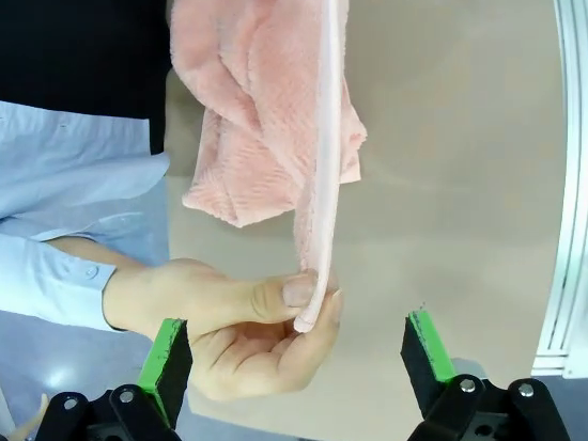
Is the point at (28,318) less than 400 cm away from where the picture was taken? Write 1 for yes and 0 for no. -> 1
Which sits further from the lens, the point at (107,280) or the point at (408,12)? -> point at (408,12)
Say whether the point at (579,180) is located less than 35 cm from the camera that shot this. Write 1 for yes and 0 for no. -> 0
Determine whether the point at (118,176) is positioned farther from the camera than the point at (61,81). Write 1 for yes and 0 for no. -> 1
